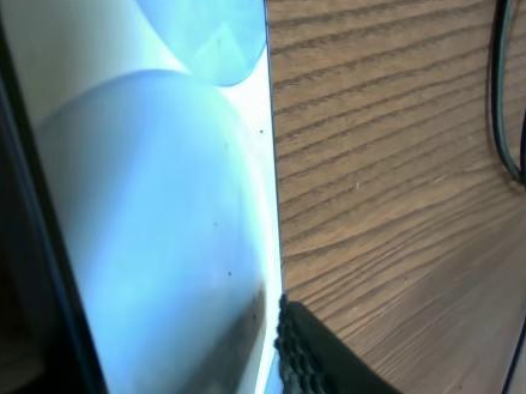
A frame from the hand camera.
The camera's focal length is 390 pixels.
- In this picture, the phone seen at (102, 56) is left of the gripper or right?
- left
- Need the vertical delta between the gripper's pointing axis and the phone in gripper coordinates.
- 2.4 inches up
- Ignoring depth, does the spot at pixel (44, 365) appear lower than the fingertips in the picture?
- yes
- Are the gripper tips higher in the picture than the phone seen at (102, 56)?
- no
